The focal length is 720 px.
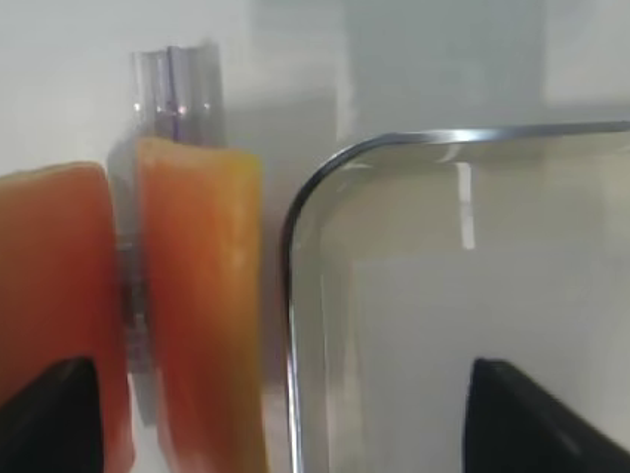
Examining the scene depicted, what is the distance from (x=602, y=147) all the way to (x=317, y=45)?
0.261ft

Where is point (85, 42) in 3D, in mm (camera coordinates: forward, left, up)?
(184, 59, 50)

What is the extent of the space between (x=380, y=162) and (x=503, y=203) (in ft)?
0.12

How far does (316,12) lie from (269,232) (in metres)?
0.06

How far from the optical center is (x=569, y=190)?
0.648ft

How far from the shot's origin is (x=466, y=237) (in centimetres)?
20.0

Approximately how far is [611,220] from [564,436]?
4.76 inches

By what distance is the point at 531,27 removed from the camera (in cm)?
18.7

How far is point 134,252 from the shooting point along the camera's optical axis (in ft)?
0.63

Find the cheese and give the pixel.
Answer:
(205, 358)

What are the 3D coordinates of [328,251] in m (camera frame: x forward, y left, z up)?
(0.198, -0.004, -0.004)

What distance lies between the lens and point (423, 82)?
189mm

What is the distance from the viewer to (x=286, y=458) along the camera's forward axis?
208 mm

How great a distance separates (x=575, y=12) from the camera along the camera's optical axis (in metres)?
0.19

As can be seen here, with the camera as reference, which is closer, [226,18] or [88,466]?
[88,466]

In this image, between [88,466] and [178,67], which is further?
[178,67]

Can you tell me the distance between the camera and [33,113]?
7.36 inches

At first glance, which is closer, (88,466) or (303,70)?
(88,466)
